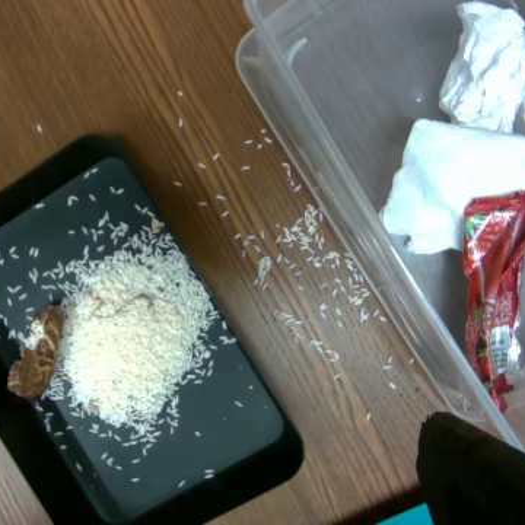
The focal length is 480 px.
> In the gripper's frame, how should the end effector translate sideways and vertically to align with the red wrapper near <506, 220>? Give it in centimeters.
20 cm to the right; 3 cm down
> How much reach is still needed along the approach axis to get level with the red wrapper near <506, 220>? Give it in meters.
approximately 0.21 m
